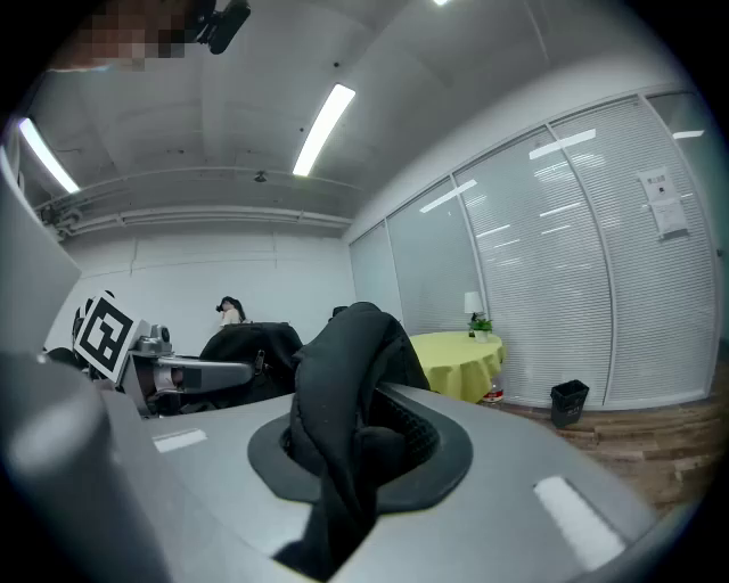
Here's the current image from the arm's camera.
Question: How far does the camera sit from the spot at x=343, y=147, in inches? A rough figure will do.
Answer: It's about 88 in away.

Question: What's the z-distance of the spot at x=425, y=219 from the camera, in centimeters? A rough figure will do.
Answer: The depth is 192 cm.

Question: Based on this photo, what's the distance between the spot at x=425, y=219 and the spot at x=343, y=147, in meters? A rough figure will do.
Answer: Roughly 1.80 m in a straight line.

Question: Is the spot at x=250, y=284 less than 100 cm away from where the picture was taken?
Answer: no

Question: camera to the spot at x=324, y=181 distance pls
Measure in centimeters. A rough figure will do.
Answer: Roughly 274 cm from the viewpoint.

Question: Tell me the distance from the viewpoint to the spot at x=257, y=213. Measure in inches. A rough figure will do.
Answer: That's 88 in.

